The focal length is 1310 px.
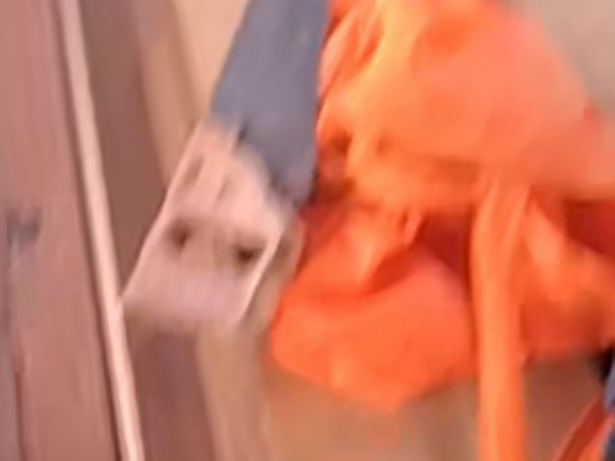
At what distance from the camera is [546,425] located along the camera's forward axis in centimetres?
74.5

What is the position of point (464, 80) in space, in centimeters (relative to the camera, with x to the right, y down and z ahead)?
(9.2, -8.8, 75.5)

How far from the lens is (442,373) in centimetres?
71.1

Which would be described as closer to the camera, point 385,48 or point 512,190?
point 512,190

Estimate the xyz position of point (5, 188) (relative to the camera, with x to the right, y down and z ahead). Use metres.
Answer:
(-0.279, -0.039, 1.215)

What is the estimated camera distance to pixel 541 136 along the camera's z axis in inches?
29.50

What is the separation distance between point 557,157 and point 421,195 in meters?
0.08

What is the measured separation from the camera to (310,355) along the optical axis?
702 millimetres

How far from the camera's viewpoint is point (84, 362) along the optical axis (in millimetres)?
1082

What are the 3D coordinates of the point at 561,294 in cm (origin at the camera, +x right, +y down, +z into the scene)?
(13.9, 3.5, 71.1)

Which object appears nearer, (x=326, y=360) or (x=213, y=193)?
(x=326, y=360)

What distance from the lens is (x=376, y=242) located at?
2.406 ft

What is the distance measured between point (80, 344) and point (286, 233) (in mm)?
411

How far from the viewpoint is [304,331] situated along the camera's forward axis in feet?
2.31

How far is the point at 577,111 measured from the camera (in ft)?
2.46

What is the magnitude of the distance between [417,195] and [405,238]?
0.082 ft

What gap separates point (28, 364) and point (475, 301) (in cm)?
51.3

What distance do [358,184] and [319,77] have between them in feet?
0.32

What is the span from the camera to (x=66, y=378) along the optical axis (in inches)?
42.53

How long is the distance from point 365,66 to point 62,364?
1.420 feet
